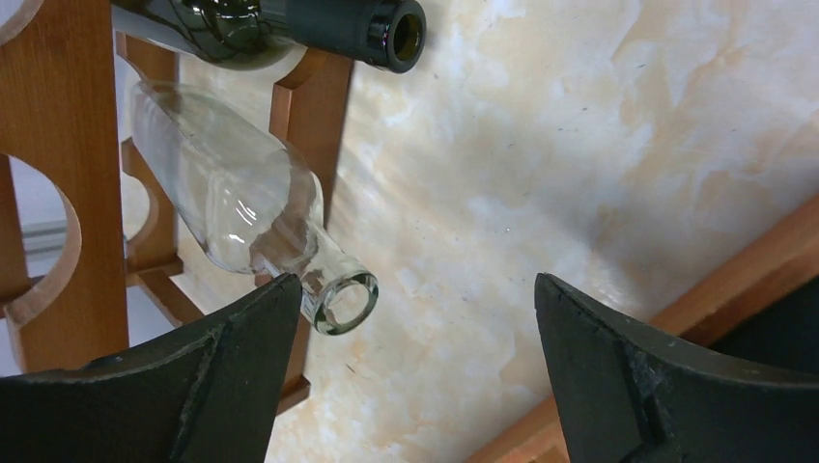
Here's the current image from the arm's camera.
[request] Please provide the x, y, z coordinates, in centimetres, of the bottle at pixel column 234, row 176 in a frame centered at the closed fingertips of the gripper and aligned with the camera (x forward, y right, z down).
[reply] (3.5, -8.1, -4.4)
